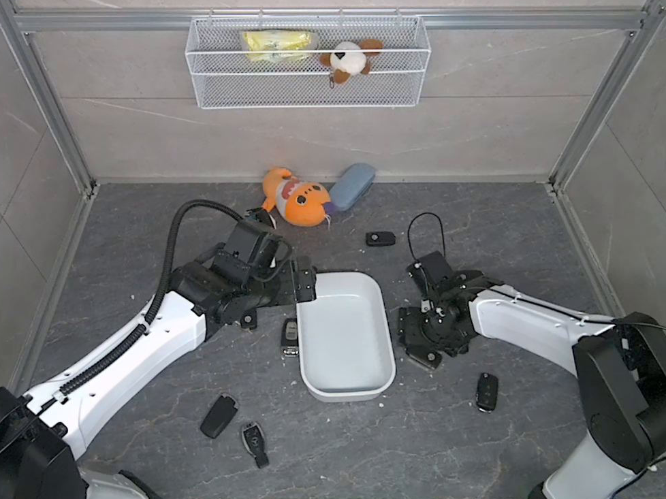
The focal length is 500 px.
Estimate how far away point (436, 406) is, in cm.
88.0
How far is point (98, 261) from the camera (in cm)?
108.9
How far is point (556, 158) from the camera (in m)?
1.232
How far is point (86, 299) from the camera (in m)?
1.025
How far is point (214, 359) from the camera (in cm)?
93.9
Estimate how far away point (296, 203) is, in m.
1.074
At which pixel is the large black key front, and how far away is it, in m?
(220, 414), 0.866 m
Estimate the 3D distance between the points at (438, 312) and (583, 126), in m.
0.699
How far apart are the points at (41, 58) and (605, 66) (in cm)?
116.2
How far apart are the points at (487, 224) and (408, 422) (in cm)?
51.5
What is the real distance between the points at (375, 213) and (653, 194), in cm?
54.9
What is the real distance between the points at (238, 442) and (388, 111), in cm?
74.3
